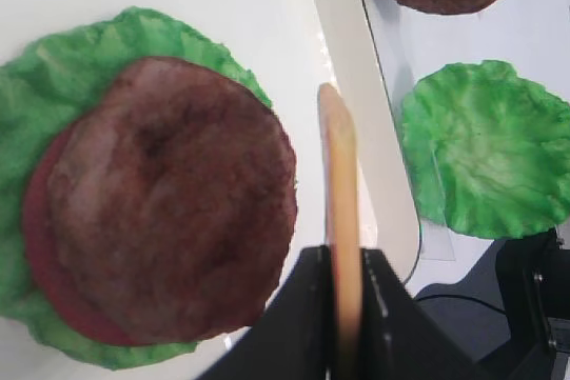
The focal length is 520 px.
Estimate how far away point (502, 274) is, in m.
0.472
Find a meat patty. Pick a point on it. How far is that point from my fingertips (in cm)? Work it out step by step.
Where the fingertips would meet: at (342, 270), depth ~ 12.1 cm
Meat patty: at (172, 194), depth ~ 15.7 cm
Forward = object depth - fingertip depth = 15.7 - 12.1 = 3.6 cm
Right of the fingertips ~ -5.1 cm
Down from the fingertips ~ -1.5 cm
Straight-line distance = sqrt(forward**2 + right**2 + down**2) = sqrt(3.6**2 + (-5.1)**2 + (-1.5)**2) = 6.4 cm
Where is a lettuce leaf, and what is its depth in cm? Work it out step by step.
Pixel: (495, 147)
Edges: (479, 66), (511, 237)
Span in pixels = sqrt((511 - 479)**2 + (237 - 66)**2) = 174 px
Actual span ~ 11.3 cm
Depth = focal length * actual span / span in pixels = 520 * 11.3 / 174 = 33.8 cm
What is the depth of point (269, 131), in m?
0.188
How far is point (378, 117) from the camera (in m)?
0.285
